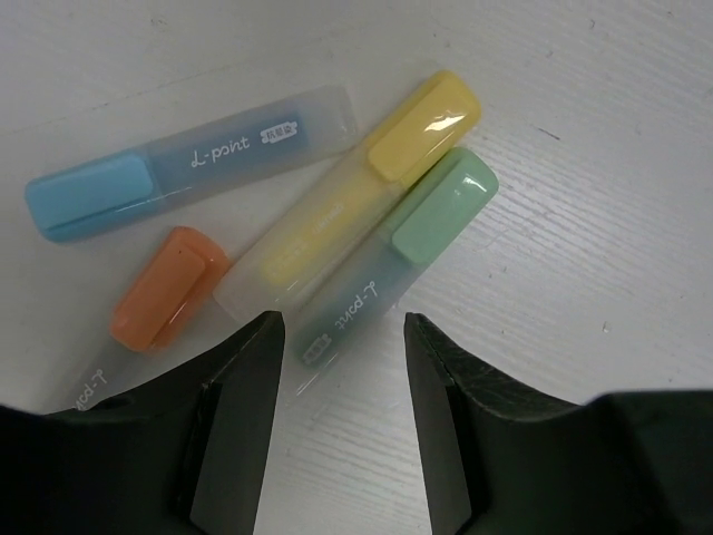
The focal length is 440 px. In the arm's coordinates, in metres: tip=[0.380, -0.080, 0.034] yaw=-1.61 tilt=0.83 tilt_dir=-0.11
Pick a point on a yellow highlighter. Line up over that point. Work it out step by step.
Yellow highlighter: at (328, 222)
Where the gripper would land: (341, 316)
Gap right in the picture ≈ -0.004 m
Gap up in the picture ≈ 0.034 m
Picture right, in the arm's axes = (cos(yaw), sin(yaw)) = (cos(-1.61), sin(-1.61)) = (-0.039, -0.999)
Picture up, in the arm's axes = (-sin(yaw), cos(yaw)) = (0.999, -0.039)
Move = gap right * picture right + gap up * picture up = -0.004 * (-0.039, -0.999) + 0.034 * (0.999, -0.039) = (0.034, 0.003) m
New position = tip + move = (0.380, -0.080) + (0.034, 0.003) = (0.414, -0.077) m
Length of the move = sqrt(0.034^2 + 0.003^2) = 0.034 m
Lined up already (within 0.02 m)? 0.034 >= 0.02, so no
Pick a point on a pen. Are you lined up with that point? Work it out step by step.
Pen: at (377, 273)
Where the gripper would land: (341, 316)
Gap right in the picture ≈ 0.013 m
Gap up in the picture ≈ 0.016 m
Picture right, in the arm's axes = (cos(yaw), sin(yaw)) = (cos(-1.61), sin(-1.61)) = (-0.039, -0.999)
Picture up, in the arm's axes = (-sin(yaw), cos(yaw)) = (0.999, -0.039)
Move = gap right * picture right + gap up * picture up = 0.013 * (-0.039, -0.999) + 0.016 * (0.999, -0.039) = (0.015, -0.014) m
New position = tip + move = (0.380, -0.080) + (0.015, -0.014) = (0.395, -0.094) m
Length of the move = sqrt(0.015^2 + (-0.014)^2) = 0.021 m
Lined up (within 0.02 m)? 0.021 >= 0.02, so no
